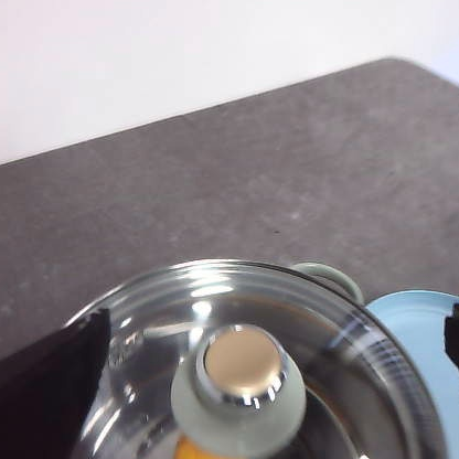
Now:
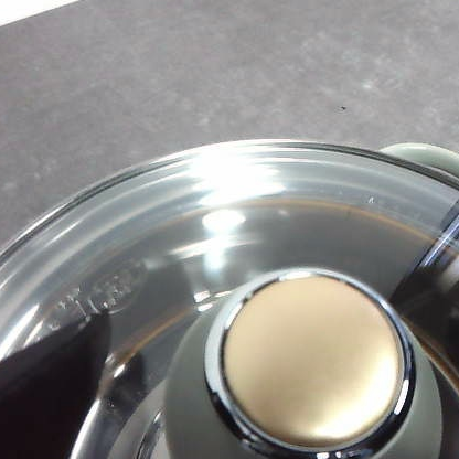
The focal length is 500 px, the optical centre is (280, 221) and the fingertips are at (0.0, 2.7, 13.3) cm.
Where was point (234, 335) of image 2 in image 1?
[209, 353]
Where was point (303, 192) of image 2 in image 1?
[246, 292]
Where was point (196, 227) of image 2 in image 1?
[180, 313]
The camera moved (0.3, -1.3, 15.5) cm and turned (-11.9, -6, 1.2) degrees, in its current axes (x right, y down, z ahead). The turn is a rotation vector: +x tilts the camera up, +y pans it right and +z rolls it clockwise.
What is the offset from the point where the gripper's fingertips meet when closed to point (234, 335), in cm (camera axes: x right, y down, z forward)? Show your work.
Match in image 1: (209, 353)
Lens distortion: small
Without the rotation = (209, 353) rotated by (11.9, 6, -1.2) degrees = (265, 246)
Parallax in y = 246 - 335 = -89 px
Pixels from centre = 246 - 221 = 25 px
Depth = (focal length * move down - pixels from centre * move ahead) / parallax = (500 * (-1.3) - 25 * 15.5) / (-89) = (-650 - 387.5) / (-89) = -1037.5 / (-89) = 11.7 cm
Right of the camera = (x - centre x) * depth / focal length = (234 - 280) * 11.7 / 500 = -1.1 cm
Down from the camera = (y - centre y) * depth / focal length = (335 - 221) * 11.7 / 500 = 2.7 cm
Offset = (right, down, depth) - fingertips = (-1.1, 2.7, 11.7) - (0.0, 2.7, 13.3) = (-1.1, 0.0, -1.6) cm
Between the fingers? yes
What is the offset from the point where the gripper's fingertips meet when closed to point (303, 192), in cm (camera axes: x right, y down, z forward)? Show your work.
Match in image 1: (246, 292)
Lens distortion: small
Without the rotation = (246, 292) rotated by (11.9, 6, -1.2) degrees = (299, 188)
Parallax in x = 299 - 303 = -4 px, too small to triangulate
Estimated depth ≈ 22.2 cm
Right of the camera = (x - centre x) * depth / focal length = (303 - 280) * 22.2 / 500 = 1.0 cm
Down from the camera = (y - centre y) * depth / focal length = (192 - 221) * 22.2 / 500 = -1.3 cm
Offset = (right, down, depth) - fingertips = (1.0, -1.3, 22.2) - (0.0, 2.7, 13.3) = (1.0, -4.0, 8.9) cm
Between the fingers? no
